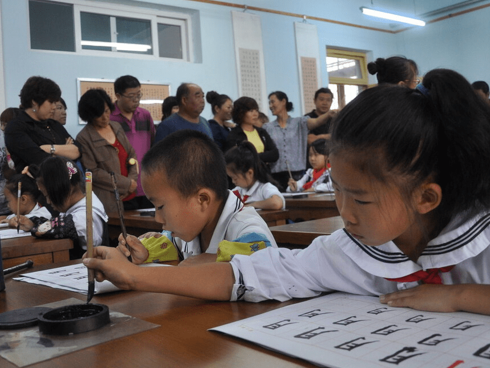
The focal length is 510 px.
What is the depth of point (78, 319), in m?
0.752
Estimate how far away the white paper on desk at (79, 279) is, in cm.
118.0
